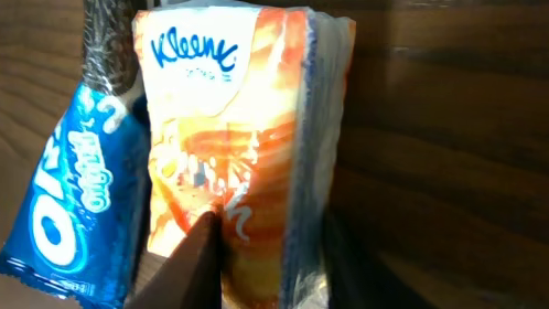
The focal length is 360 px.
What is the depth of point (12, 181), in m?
0.226
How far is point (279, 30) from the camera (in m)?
0.070
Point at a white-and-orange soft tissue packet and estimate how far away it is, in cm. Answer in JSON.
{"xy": [244, 62], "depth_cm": 7.3}
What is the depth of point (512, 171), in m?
0.072
